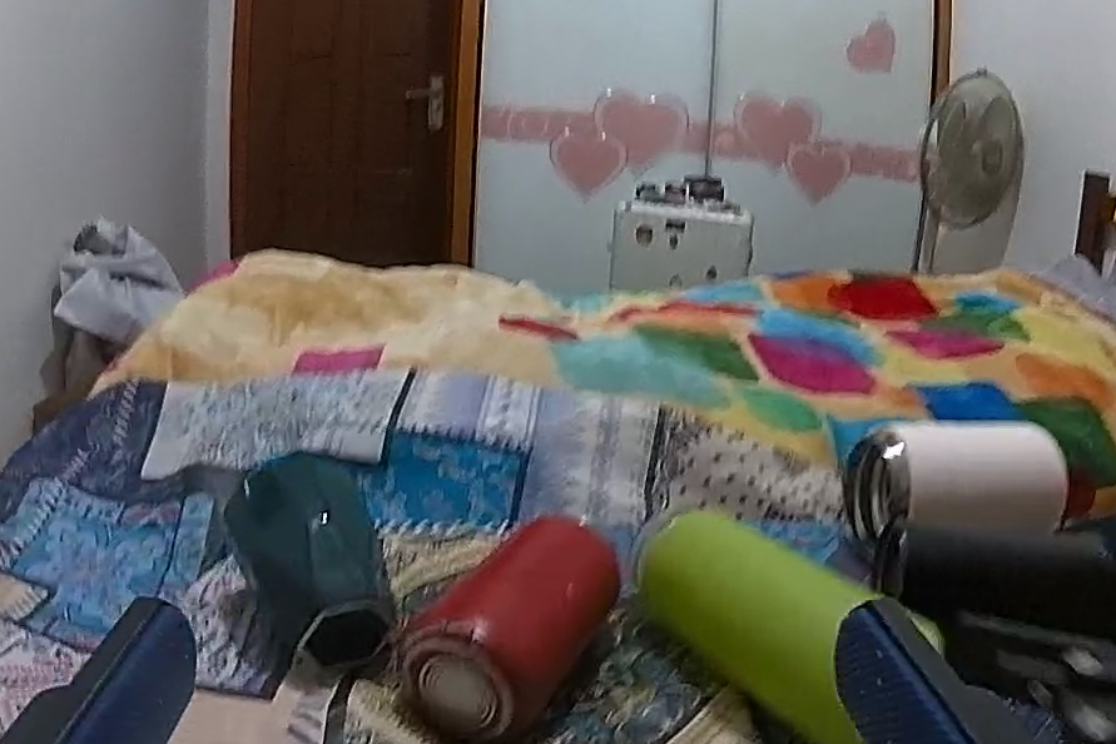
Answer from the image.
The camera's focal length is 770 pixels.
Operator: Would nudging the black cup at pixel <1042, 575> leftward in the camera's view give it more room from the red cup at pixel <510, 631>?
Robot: no
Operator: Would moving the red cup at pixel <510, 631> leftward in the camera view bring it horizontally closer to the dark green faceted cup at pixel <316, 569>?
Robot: yes
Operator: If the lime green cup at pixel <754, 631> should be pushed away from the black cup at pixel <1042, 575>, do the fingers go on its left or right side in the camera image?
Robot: right
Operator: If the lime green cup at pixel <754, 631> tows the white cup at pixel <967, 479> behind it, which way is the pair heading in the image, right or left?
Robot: left
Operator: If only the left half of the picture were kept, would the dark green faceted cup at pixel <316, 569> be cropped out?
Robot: no
